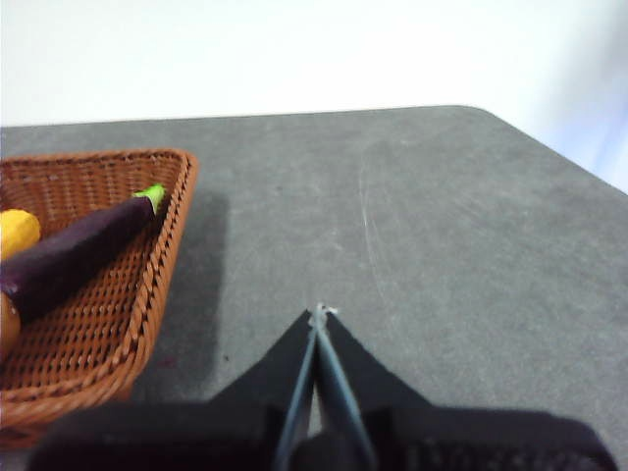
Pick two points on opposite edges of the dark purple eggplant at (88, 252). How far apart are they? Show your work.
True span ≈ 3.9 cm
Edge pixels: (72, 223), (98, 270)
Apparent span = √((98 − 72)² + (270 − 223)²) = 54 px
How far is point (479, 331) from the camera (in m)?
0.305
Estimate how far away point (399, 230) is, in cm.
41.8
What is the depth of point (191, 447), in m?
0.052
